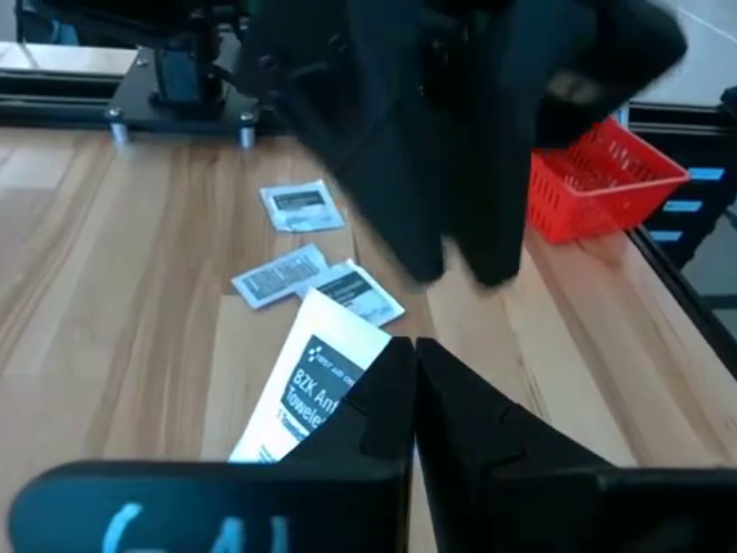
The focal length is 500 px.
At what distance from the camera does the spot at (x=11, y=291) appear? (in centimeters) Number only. 30.0
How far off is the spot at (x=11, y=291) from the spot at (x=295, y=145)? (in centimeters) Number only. 25.1
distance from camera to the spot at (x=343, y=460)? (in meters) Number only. 0.058
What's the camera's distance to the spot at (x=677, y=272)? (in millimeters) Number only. 369
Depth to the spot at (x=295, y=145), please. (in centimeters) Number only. 45.7
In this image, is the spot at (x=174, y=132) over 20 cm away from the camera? Yes.
